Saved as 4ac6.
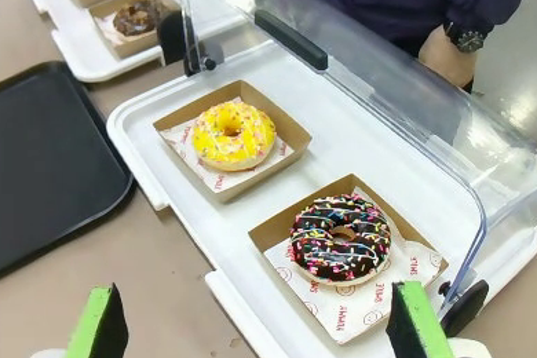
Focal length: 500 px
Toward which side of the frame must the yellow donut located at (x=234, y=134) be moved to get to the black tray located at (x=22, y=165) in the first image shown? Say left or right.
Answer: Left.
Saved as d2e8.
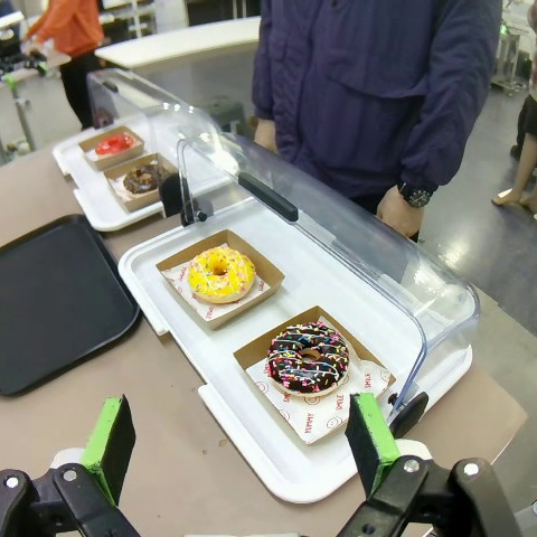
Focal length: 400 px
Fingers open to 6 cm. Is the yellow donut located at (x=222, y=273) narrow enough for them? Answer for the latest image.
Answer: No.
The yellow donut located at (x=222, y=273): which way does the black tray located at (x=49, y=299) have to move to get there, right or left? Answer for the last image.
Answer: Right.
